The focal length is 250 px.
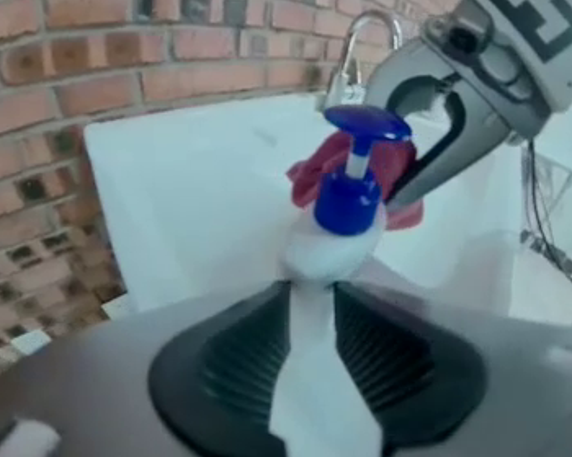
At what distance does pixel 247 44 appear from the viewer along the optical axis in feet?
1.210

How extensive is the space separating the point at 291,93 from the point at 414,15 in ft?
2.182

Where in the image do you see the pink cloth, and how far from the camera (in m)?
[394,162], 0.138 m

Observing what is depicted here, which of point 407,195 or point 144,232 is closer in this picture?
point 407,195

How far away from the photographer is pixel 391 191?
156 millimetres

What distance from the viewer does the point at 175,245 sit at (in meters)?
0.247

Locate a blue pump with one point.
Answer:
(348, 193)

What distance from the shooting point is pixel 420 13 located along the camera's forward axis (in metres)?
0.636

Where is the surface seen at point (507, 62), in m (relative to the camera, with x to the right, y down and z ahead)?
(0.126, -0.087, 0.086)

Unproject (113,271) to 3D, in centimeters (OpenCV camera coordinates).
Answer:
(-36.7, 10.7, 48.9)

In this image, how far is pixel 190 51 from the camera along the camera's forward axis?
318 millimetres

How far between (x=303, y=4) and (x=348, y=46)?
0.454 feet

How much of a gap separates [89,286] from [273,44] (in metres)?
0.636

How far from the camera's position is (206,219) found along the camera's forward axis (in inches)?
11.18

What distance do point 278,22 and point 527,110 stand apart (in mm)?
463

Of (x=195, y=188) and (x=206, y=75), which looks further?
(x=206, y=75)

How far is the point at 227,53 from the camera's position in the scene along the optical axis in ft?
1.177

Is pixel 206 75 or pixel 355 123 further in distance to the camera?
pixel 206 75

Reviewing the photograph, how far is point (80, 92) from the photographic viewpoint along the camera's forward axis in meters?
0.259
